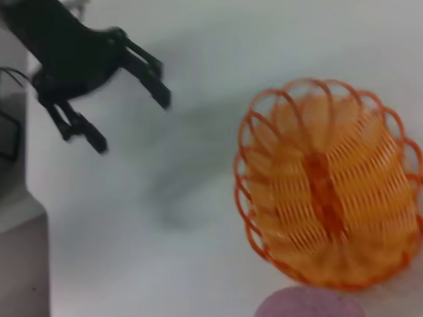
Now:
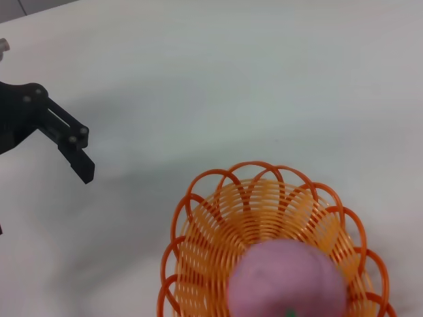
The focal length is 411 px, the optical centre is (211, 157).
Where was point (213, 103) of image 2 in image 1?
[263, 37]
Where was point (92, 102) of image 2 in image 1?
[155, 49]
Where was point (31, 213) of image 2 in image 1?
[119, 144]
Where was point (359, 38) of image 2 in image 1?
out of view
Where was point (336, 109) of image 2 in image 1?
[379, 29]
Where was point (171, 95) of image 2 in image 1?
[224, 35]
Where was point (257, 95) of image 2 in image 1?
[304, 24]
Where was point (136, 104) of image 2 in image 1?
[193, 47]
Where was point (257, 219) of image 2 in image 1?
[310, 130]
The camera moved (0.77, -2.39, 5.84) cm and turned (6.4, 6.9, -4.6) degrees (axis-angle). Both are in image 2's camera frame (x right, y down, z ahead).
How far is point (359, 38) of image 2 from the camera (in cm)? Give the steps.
Match in image 1: out of view, so can't triangulate
Depth by eye: about 46.6 cm
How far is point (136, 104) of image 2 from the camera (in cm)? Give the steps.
Match in image 1: (193, 47)
Lens distortion: small
With the camera's turn undone = (193, 47) rotated by (-6.4, -6.9, 4.6) degrees = (151, 91)
Parallax in x = 151 - 136 = 15 px
Pixels from centre = 151 - 211 = -60 px
Depth = (focal length * move right - pixels from centre * move ahead) / parallax = (411 * 0.77 - (-60) * 5.84) / 15 = (316.47 - (-350.4)) / 15 = 666.87 / 15 = 44.5 cm
